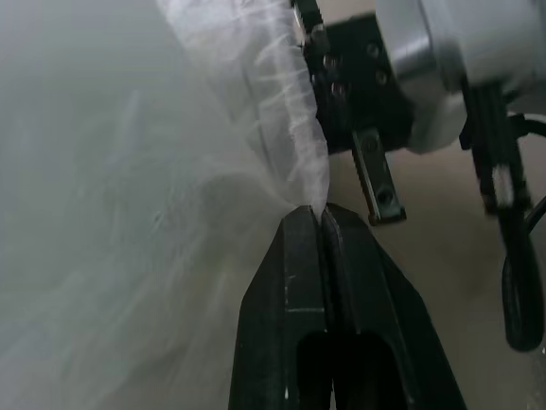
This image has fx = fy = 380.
How far into the scene is pixel [361, 138], counting from the camera, in meters? Tell me briefly. -> In this image, the depth of pixel [361, 138] is roughly 0.126 m.
How far into the scene is pixel [287, 151], counting from the camera, in meters? Tell me briefly. -> In this image, the depth of pixel [287, 151] is roughly 0.101 m.
How far into the scene is pixel [326, 211], counting from the camera, in meters? Tell me briefly. -> In this image, the depth of pixel [326, 211] is roughly 0.086 m.
How far into the scene is pixel [308, 93], counting from the camera, in meters? Tell me briefly. -> In this image, the depth of pixel [308, 93] is roughly 0.105 m.
How far into the scene is pixel [274, 187], counting from the camera, in meters? Tell me briefly. -> In this image, the depth of pixel [274, 187] is roughly 0.099 m.
How far into the scene is pixel [313, 301], counting from the camera, in meters? Tell me briefly. -> In this image, the depth of pixel [313, 301] is roughly 0.061 m.
Between pixel [374, 186] and pixel [361, 138], how far is it, in meters? Tell me briefly. -> Pixel [361, 138] and pixel [374, 186] are 0.017 m apart.
What's the distance to pixel [374, 186] from the camera position, in meters? Tell me briefly. -> Seen from the camera, pixel [374, 186] lies at a depth of 0.123 m.
